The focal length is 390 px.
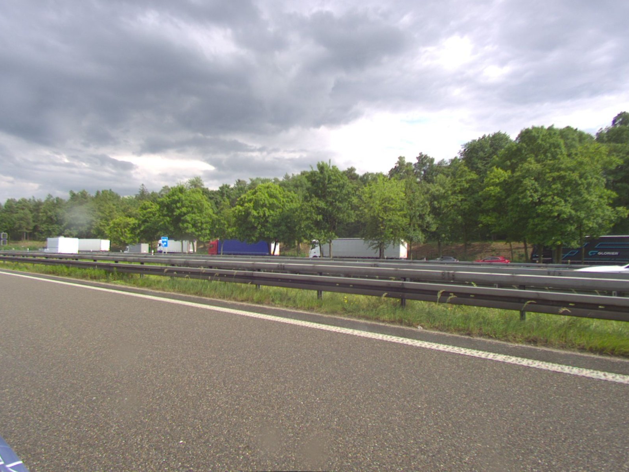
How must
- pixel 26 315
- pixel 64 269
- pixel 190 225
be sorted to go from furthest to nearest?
pixel 190 225 → pixel 64 269 → pixel 26 315

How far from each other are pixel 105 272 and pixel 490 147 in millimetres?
72170

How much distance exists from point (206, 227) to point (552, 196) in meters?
45.4

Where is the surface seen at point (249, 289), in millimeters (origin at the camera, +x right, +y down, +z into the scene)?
(-1658, 1316, 9819)

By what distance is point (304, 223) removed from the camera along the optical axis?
147ft

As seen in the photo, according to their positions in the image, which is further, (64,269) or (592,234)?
(592,234)

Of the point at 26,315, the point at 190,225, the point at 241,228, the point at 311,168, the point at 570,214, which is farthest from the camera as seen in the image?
the point at 190,225

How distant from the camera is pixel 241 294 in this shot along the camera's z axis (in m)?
9.57

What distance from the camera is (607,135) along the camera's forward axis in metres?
64.5

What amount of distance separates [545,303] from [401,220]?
36.1 meters

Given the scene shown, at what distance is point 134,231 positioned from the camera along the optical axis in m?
65.9

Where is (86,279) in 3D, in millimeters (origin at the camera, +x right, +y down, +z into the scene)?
(-8987, 1649, 14989)

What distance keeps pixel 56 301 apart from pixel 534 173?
107 feet

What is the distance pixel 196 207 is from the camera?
59969 mm

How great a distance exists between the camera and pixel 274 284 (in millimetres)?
9168

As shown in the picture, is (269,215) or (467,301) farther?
(269,215)

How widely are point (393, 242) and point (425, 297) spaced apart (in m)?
43.3

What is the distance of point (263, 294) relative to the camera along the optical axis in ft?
30.1

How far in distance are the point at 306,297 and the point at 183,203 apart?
53.4 m

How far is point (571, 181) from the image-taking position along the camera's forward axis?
29.6 m

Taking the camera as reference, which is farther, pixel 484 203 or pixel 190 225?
pixel 190 225

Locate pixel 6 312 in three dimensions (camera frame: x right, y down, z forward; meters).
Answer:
(-6.59, 1.60, 8.05)

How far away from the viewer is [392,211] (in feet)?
152
